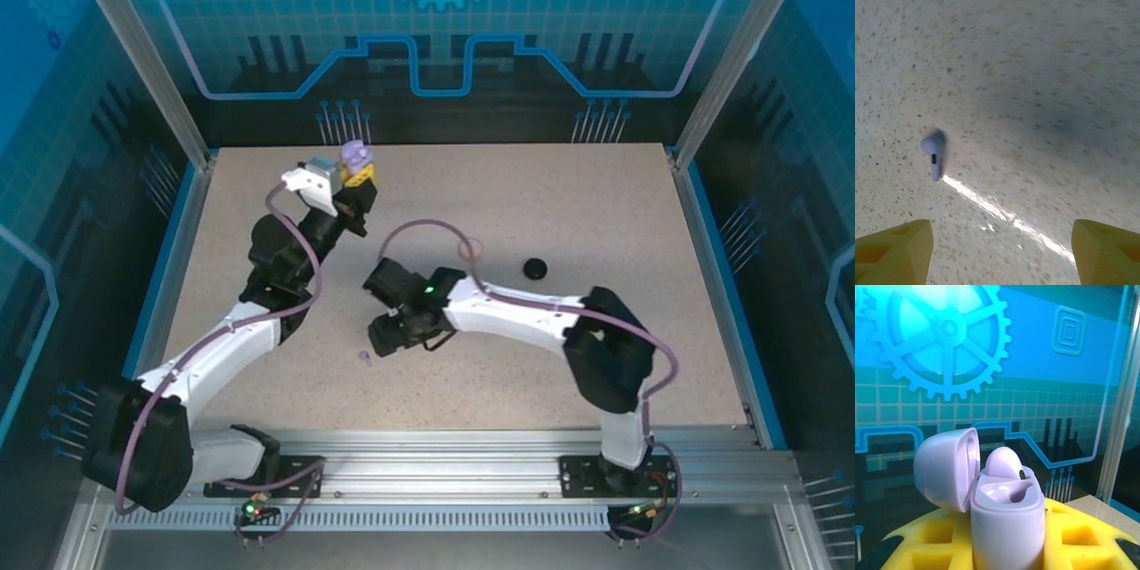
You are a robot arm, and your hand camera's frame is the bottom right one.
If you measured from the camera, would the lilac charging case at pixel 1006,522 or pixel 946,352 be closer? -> I'd say the lilac charging case at pixel 1006,522.
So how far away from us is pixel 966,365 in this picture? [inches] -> It's about 19.7 in away.
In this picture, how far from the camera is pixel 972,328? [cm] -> It's 48.7 cm away.
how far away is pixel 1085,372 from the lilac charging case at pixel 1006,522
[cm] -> About 70.6 cm apart.
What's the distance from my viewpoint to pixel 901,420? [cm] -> Looks like 46.1 cm.
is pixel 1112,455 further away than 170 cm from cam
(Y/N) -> N
